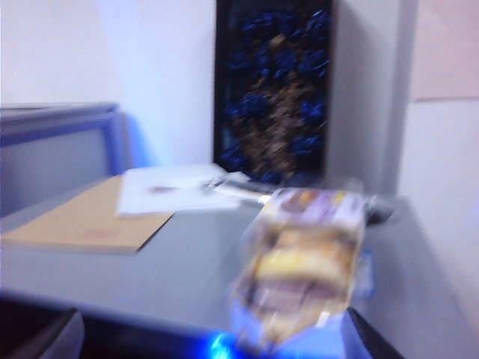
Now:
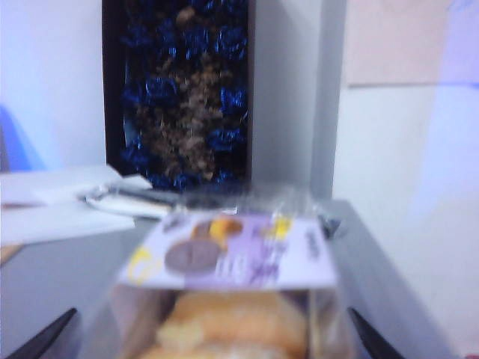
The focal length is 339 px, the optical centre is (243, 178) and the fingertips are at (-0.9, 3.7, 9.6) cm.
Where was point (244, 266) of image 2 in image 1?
[318, 212]
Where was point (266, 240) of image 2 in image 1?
[331, 201]
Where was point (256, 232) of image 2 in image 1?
[325, 197]
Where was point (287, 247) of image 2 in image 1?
[341, 204]
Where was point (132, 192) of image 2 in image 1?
[238, 182]
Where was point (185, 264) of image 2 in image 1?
[288, 211]
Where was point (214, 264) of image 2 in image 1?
[304, 210]
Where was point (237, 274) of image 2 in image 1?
[314, 215]
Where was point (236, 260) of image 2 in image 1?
[314, 209]
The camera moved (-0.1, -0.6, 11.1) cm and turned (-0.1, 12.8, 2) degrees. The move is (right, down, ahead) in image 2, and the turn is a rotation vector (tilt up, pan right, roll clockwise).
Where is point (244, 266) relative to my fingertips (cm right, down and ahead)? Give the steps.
Match in image 1: (318, 212)
Lens distortion: small
Without the rotation = (318, 212) rotated by (0.1, -12.8, -2) degrees = (242, 209)
Shift in y = 209 - 266 = -57 px
Pixels from centre = 209 - 178 = 31 px
Depth = (focal length * move down - pixels from centre * move ahead) / shift = (339 * (-0.6) - 31 * 11.1) / (-57) = (-203.4 - 344.1) / (-57) = -547.5 / (-57) = 9.6 cm
Right of the camera = (x - centre x) * depth / focal length = (244 - 243) * 9.6 / 339 = 0.0 cm
Down from the camera = (y - centre y) * depth / focal length = (266 - 178) * 9.6 / 339 = 2.5 cm
Offset = (right, down, depth) - fingertips = (0.0, 2.5, 9.6) - (-0.9, 3.7, 9.6) = (0.9, -1.2, 0.0) cm
Is that point where the fingertips would close? maybe
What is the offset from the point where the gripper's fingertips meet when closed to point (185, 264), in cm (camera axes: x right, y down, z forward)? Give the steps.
Match in image 1: (288, 211)
Lens distortion: small
Without the rotation = (288, 211) rotated by (0.1, -12.8, -2) degrees = (213, 210)
Shift in y = 210 - 264 = -54 px
Pixels from centre = 210 - 178 = 32 px
Depth = (focal length * move down - pixels from centre * move ahead) / shift = (339 * (-0.6) - 32 * 11.1) / (-54) = (-203.4 - 355.2) / (-54) = -558.6 / (-54) = 10.3 cm
Right of the camera = (x - centre x) * depth / focal length = (185 - 243) * 10.3 / 339 = -1.8 cm
Down from the camera = (y - centre y) * depth / focal length = (264 - 178) * 10.3 / 339 = 2.6 cm
Offset = (right, down, depth) - fingertips = (-1.8, 2.6, 10.3) - (-0.9, 3.7, 9.6) = (-0.9, -1.1, 0.7) cm
Is that point where the fingertips would close? maybe
